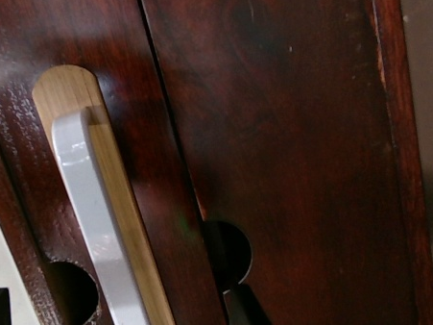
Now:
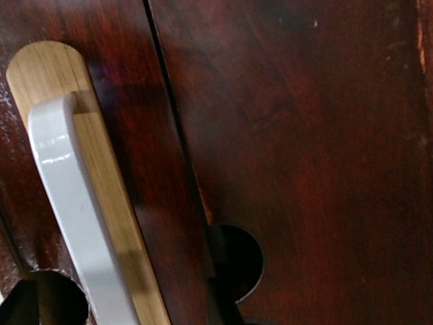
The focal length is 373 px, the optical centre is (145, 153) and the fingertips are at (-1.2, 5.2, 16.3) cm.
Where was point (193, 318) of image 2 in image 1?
[191, 307]
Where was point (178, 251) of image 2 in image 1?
[176, 244]
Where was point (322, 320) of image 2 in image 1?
[305, 308]
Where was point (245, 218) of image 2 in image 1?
[234, 215]
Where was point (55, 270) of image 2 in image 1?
[69, 261]
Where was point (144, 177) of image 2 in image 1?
[147, 179]
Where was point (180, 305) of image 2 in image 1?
[179, 293]
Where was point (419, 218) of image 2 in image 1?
[387, 215]
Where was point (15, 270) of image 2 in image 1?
[36, 261]
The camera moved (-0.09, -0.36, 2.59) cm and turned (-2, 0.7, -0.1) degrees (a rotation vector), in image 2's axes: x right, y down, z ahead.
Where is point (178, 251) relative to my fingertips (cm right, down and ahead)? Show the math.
In image 1: (176, 244)
Lens distortion: small
With the camera's turn undone = (176, 244) rotated by (2, -0.7, 0.1) degrees = (171, 230)
Disparity in y = 230 - 251 = -21 px
Pixels from centre = 230 - 153 = 77 px
Depth = (focal length × move down - pixels from centre × move ahead) / disparity = (373 × (-0.36) - 77 × 2.59) / (-21) = (-134.28 - 199.43) / (-21) = -333.71 / (-21) = 15.9 cm
Right of the camera = (x - centre x) × depth / focal length = (178 - 145) × 15.9 / 373 = 1.4 cm
Down from the camera = (y - centre y) × depth / focal length = (251 - 153) × 15.9 / 373 = 4.2 cm
Offset = (right, down, depth) - fingertips = (1.4, 4.2, 15.9) - (-1.2, 5.2, 16.3) = (2.6, -1.0, -0.4) cm
If I closed now, would that point be between the fingertips? maybe
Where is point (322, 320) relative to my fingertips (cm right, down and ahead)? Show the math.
In image 1: (305, 308)
Lens distortion: small
With the camera's turn undone = (305, 308) rotated by (2, -0.7, 0.1) degrees = (297, 292)
Disparity in y = 292 - 320 = -28 px
Pixels from centre = 292 - 153 = 139 px
Depth = (focal length × move down - pixels from centre × move ahead) / disparity = (373 × (-0.36) - 139 × 2.59) / (-28) = (-134.28 - 360.01) / (-28) = -494.29 / (-28) = 17.7 cm
Right of the camera = (x - centre x) × depth / focal length = (322 - 145) × 17.7 / 373 = 8.4 cm
Down from the camera = (y - centre y) × depth / focal length = (320 - 153) × 17.7 / 373 = 7.9 cm
Offset = (right, down, depth) - fingertips = (8.4, 7.9, 17.7) - (-1.2, 5.2, 16.3) = (9.6, 2.7, 1.4) cm
If I closed now, would that point be between the fingertips? no
